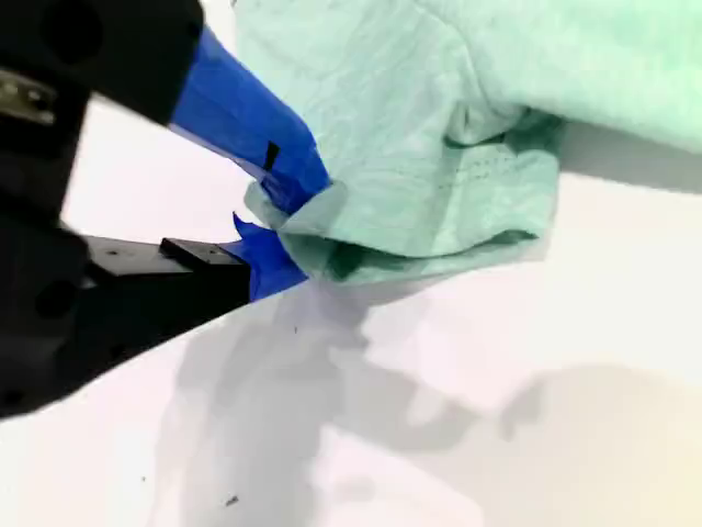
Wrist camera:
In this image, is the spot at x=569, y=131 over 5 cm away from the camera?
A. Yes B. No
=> A
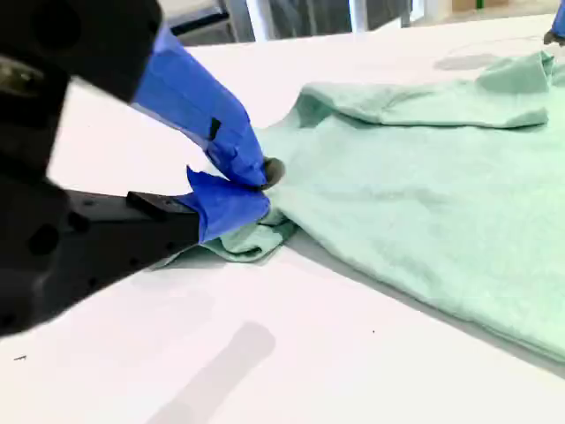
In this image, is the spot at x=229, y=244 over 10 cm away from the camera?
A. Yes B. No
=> A
